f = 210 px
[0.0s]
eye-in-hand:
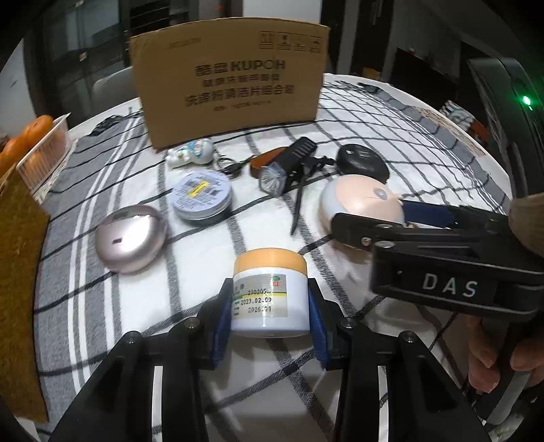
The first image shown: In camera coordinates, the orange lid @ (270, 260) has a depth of 95 mm.
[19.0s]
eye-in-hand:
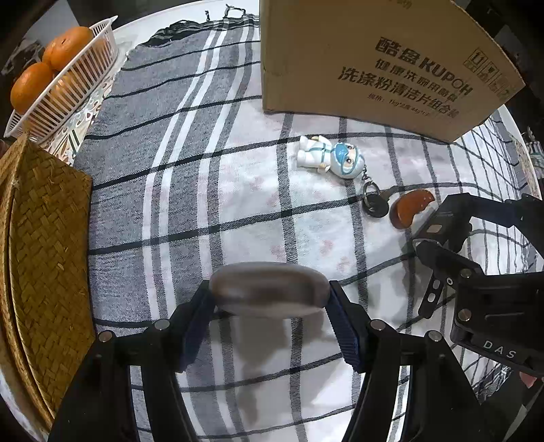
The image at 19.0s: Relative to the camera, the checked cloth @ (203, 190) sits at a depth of 147 mm.
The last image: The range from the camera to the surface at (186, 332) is 67 mm.
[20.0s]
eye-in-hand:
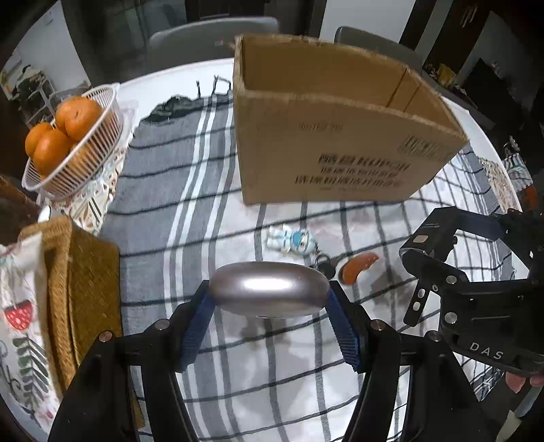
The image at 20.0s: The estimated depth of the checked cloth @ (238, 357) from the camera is 189 mm.
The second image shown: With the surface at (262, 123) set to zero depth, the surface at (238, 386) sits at -33 mm.
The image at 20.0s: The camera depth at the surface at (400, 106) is 220 mm.
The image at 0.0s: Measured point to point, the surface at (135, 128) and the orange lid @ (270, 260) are 353 mm apart.
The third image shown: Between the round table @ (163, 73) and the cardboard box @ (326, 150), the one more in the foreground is the cardboard box.
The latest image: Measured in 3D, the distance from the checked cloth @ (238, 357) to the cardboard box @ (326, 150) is 215 mm.
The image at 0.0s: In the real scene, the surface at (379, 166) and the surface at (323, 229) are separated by 93 mm, point to point.
